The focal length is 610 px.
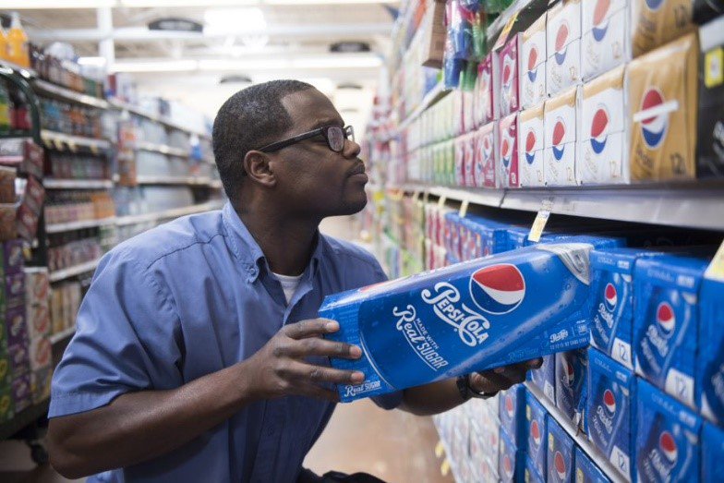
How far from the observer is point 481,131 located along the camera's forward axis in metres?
2.12

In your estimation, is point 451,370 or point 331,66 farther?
point 331,66

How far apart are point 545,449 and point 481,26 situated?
1.35 metres

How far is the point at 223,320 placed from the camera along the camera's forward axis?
58.1 inches

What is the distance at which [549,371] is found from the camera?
147 cm

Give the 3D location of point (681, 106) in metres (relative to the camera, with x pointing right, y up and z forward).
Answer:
(0.45, 0.19, 0.85)

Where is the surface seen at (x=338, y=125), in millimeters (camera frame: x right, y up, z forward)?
(-63, 310, 1630)

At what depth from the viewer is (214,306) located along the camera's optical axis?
4.83 ft

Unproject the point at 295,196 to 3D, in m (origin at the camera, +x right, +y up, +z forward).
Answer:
(-0.17, 0.12, 1.59)

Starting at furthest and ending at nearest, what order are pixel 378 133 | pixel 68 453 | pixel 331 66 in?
pixel 331 66 > pixel 378 133 > pixel 68 453

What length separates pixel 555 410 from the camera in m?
1.53

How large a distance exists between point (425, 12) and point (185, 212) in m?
8.47

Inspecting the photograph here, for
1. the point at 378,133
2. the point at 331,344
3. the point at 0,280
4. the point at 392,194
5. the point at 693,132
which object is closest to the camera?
the point at 693,132

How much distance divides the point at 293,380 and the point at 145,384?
0.41 m

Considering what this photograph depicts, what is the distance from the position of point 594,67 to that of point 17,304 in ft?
10.5

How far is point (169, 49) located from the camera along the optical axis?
15516 millimetres

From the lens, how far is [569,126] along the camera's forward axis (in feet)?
4.27

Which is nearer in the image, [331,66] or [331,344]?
[331,344]

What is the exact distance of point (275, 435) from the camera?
152cm

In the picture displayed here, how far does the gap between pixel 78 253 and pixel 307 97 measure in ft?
16.1

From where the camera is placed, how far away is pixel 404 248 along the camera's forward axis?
4879 mm

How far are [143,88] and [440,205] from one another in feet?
47.8

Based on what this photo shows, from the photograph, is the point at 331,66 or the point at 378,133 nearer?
the point at 378,133
